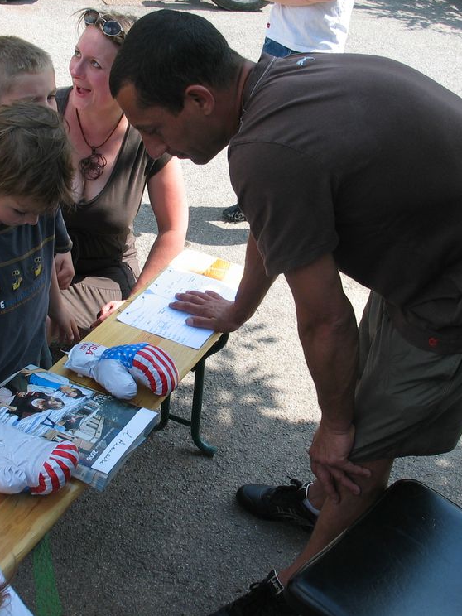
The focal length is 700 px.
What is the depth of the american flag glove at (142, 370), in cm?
211.9
